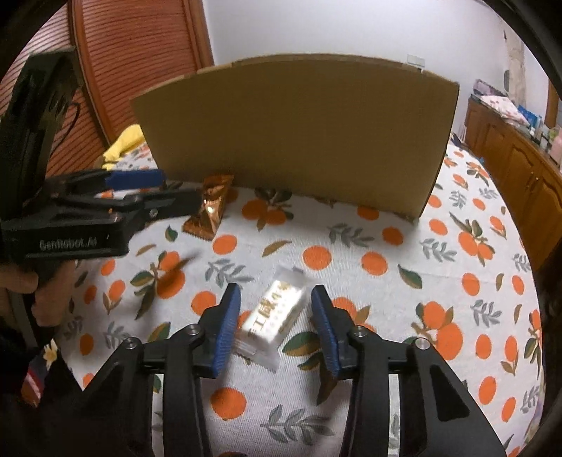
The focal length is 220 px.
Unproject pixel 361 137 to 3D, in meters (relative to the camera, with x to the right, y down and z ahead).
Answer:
(0.060, -0.067, 0.132)

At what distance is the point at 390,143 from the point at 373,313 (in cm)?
11.4

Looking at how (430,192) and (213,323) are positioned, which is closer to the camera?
(213,323)

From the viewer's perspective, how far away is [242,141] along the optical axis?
0.173m

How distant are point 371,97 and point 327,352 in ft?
0.470

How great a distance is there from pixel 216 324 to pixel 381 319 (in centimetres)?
9.7

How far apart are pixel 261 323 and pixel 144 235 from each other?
15.5 cm

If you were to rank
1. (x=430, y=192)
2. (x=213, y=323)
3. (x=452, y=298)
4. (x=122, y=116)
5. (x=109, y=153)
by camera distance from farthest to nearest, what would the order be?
(x=122, y=116) → (x=109, y=153) → (x=430, y=192) → (x=452, y=298) → (x=213, y=323)

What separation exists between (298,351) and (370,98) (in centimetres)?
15.9

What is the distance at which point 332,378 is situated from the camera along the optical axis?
0.315 feet

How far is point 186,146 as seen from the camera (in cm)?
19.7

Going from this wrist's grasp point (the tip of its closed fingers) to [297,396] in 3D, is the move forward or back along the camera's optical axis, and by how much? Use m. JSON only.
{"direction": "back", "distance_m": 0.037}

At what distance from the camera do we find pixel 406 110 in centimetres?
10.3

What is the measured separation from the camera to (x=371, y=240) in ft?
0.511

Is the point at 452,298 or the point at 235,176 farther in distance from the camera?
the point at 235,176

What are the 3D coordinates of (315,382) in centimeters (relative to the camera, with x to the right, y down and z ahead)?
(2.2, 8.1, 9.6)

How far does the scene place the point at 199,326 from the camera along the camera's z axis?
0.078m

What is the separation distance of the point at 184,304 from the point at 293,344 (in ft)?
0.260

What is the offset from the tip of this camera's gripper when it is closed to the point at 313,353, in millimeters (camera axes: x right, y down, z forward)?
(20, 32, -21)

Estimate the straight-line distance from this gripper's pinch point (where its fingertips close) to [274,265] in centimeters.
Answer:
2.7

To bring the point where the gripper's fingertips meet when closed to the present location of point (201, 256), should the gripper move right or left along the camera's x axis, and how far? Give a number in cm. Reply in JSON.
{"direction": "left", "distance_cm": 6.0}

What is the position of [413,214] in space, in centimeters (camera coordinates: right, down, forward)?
(12.2, -1.6, 16.2)

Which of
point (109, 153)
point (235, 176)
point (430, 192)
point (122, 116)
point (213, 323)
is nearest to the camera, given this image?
point (213, 323)

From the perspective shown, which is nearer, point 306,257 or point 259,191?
point 306,257

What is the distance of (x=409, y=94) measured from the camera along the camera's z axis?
93 mm

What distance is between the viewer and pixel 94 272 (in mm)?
164

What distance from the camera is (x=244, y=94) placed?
0.444 ft
